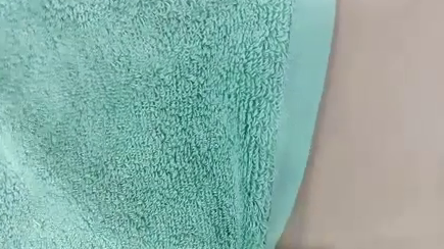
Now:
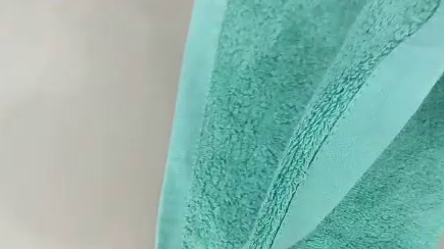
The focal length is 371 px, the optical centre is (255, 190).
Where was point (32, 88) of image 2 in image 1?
out of view
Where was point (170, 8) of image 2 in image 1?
out of view
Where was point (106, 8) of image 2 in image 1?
out of view
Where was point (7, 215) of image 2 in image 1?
out of view
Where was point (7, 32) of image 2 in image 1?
out of view
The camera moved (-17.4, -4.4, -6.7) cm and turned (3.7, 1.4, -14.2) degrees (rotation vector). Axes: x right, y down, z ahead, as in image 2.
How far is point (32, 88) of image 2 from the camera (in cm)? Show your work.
Same point in image 1: out of view, so can't triangulate
Estimated depth ≈ 20.7 cm
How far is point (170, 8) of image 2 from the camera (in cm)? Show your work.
Same point in image 1: out of view, so can't triangulate
Estimated depth ≈ 18.9 cm
